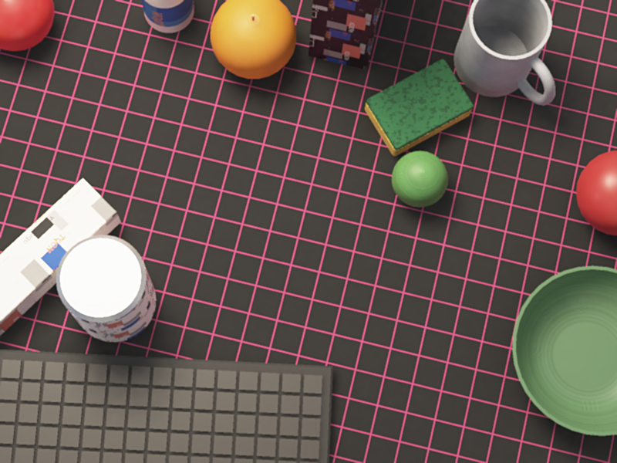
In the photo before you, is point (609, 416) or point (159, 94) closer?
point (609, 416)

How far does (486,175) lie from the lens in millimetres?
1230

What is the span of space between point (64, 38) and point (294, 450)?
446 millimetres

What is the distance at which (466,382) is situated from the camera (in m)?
1.183

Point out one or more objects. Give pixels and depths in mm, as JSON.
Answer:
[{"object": "keyboard", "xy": [161, 410], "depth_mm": 1154}, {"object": "can", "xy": [106, 288], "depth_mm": 1081}]

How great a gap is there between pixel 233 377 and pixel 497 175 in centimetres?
31.1

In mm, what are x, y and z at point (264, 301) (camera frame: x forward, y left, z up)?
(1195, 40, -63)

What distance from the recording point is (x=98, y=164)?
1221mm

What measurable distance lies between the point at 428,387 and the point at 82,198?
0.354m

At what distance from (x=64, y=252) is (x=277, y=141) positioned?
0.736 ft

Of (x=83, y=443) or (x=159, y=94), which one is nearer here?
(x=83, y=443)

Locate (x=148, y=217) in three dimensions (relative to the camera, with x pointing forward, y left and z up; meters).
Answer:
(1.210, 0.147, 0.013)

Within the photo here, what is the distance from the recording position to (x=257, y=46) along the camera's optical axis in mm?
1182

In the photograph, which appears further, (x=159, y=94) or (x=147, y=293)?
(x=159, y=94)

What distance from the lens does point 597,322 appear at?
1.195 metres

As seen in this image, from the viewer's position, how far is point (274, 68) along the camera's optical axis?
3.950 ft

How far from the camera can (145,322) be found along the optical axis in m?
1.165

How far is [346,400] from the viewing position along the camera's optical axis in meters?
1.175
